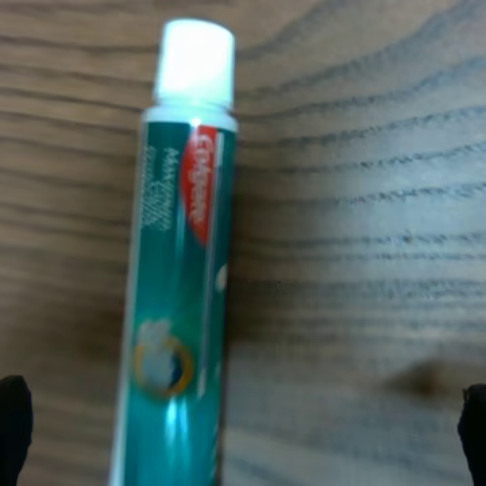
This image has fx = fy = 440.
Q: Determine whether the teal toothpaste tube at pixel (169, 409) is positioned to the right of the gripper in the frame.
A: No
